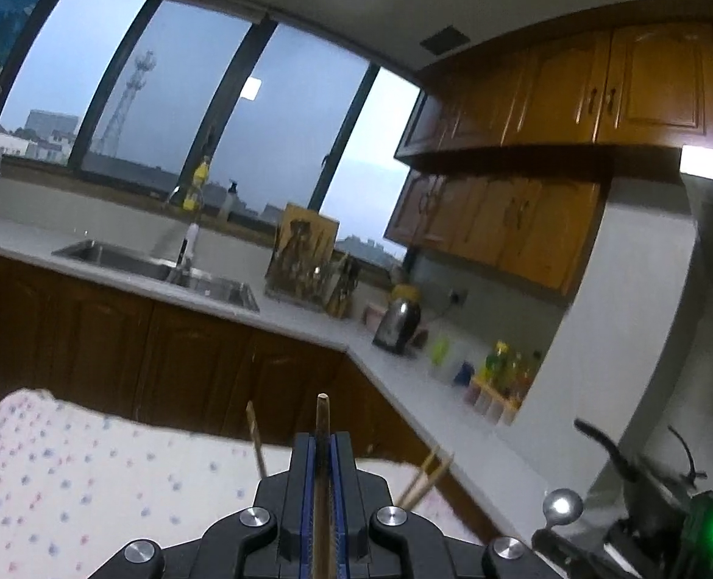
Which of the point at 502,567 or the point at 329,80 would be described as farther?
the point at 329,80

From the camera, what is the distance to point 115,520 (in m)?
0.306

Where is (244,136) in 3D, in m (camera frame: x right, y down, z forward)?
(-0.557, -0.815, 1.785)

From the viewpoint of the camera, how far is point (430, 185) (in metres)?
1.817

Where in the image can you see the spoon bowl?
[564, 506]

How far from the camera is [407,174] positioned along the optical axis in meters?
2.047

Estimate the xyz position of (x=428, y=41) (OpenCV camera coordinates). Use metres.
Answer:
(0.387, -1.267, 1.583)

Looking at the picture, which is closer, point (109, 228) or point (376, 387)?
point (376, 387)

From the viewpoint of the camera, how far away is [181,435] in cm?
52.0

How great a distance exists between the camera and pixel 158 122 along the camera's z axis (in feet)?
5.231

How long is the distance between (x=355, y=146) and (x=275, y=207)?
0.574 m

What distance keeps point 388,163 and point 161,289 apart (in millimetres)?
1473

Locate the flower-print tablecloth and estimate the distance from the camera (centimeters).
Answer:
[72,510], 28.2 centimeters

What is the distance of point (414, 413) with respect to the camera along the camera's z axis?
948 millimetres

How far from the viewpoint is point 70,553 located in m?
0.228

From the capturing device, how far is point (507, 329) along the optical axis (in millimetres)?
1487

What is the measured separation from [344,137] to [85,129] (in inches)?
54.86

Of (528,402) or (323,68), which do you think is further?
(323,68)

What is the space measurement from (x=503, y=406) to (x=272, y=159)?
1586mm
